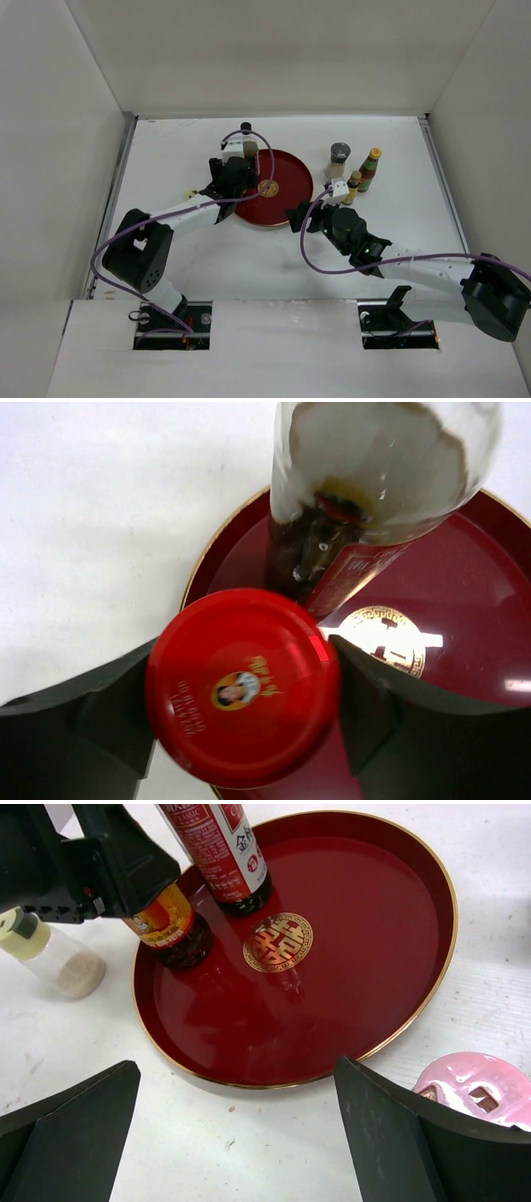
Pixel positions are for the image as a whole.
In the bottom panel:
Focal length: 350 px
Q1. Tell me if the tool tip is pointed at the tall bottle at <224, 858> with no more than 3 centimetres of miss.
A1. Yes

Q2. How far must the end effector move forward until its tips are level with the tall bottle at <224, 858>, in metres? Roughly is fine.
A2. 0.22 metres

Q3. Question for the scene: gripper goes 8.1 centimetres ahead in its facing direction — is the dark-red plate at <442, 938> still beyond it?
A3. Yes

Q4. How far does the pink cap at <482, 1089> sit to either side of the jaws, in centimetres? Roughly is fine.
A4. Right: 10 centimetres

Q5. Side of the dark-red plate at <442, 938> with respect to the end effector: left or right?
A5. Right

